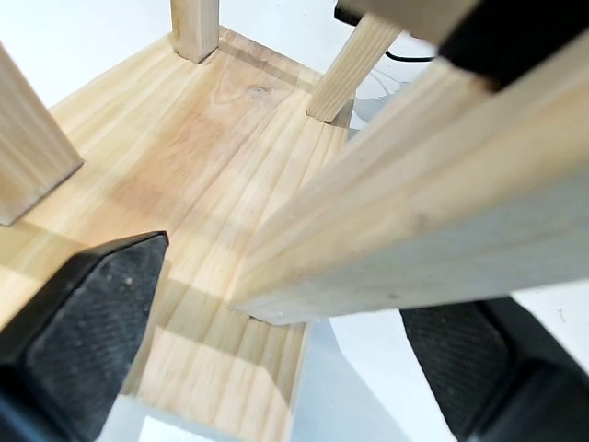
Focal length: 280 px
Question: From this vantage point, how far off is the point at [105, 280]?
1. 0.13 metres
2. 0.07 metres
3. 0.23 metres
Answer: 2

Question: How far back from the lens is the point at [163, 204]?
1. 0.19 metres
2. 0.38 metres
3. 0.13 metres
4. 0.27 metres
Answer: 3

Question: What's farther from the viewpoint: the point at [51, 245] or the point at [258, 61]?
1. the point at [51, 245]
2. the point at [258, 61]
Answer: 2

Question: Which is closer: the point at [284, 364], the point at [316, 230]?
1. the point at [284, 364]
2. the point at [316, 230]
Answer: 2

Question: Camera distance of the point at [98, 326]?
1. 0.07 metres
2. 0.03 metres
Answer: 1

